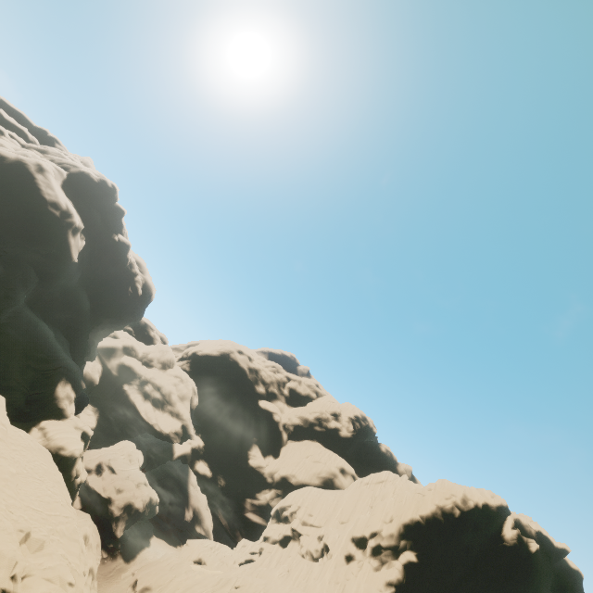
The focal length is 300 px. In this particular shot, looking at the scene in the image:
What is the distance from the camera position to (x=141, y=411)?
234 ft

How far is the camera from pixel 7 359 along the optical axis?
34312 millimetres

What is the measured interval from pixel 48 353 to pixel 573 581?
81216mm

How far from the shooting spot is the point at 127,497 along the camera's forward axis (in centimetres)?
4903

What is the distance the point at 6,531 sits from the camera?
17.2m

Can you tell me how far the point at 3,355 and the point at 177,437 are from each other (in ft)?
154

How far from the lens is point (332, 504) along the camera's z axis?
56250 mm

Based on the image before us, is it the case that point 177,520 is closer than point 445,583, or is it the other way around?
point 445,583

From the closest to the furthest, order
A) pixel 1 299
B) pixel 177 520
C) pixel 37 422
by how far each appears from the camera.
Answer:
pixel 1 299, pixel 37 422, pixel 177 520

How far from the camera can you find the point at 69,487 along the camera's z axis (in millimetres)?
35500

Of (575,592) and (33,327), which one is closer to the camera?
(33,327)

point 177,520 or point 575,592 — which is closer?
point 575,592

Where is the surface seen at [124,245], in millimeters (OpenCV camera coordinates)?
(-34582, -10347, 59656)

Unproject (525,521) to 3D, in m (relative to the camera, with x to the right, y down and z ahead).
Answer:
(30.62, 30.00, 39.59)

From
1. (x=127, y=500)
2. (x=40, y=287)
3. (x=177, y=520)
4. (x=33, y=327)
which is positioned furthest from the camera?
(x=177, y=520)

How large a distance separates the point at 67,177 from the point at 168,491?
223ft

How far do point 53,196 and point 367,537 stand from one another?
62.9 metres

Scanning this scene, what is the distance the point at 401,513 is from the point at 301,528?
2078 cm

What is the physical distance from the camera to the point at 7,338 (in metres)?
34.7

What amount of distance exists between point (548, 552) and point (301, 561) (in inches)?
1372

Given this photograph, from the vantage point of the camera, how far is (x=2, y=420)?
82.6 ft

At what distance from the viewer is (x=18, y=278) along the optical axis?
35.2 m

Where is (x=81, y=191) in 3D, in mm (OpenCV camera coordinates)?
(-35034, -17103, 48219)
